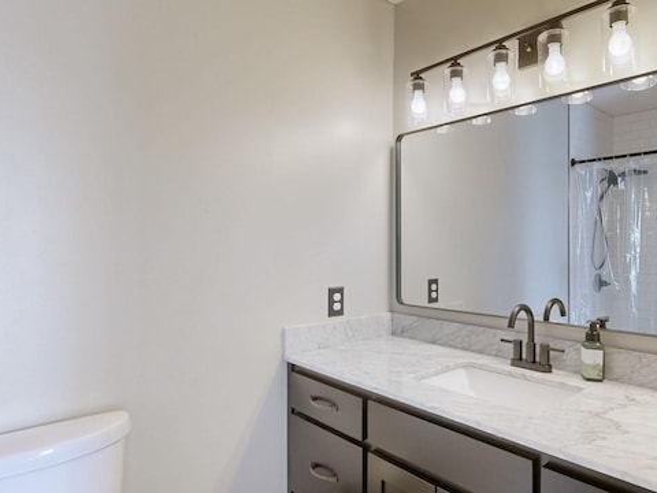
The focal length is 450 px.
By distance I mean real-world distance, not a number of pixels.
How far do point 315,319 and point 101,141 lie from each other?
101 cm

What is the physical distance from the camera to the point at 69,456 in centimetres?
123

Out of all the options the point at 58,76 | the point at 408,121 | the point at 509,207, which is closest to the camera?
the point at 58,76

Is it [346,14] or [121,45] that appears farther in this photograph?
[346,14]

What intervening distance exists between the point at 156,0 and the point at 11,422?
1349 millimetres

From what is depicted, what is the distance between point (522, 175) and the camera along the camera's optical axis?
1.75 m

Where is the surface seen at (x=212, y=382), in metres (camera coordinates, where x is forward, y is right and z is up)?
(1.65, -0.41, -0.49)

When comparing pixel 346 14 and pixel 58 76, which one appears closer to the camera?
pixel 58 76

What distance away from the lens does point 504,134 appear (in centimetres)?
176

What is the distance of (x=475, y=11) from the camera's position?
180cm

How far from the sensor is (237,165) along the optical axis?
5.59 ft

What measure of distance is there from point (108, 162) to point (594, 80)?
1597 millimetres

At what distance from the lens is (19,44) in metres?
1.32

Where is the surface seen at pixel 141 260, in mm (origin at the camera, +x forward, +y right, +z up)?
(1510, -601, -47)

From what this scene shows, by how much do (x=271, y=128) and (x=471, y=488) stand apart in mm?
1401

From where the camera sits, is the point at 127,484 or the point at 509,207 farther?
the point at 509,207

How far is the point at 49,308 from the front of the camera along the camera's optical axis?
1.36m

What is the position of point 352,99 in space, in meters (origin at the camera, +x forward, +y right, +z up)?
(2.03, 0.11, 0.67)

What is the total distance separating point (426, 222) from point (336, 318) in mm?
604

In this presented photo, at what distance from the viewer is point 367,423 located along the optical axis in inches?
57.5

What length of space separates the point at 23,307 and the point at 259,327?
2.42 feet

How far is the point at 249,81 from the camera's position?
1.73m

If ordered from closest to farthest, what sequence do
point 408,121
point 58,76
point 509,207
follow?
point 58,76
point 509,207
point 408,121
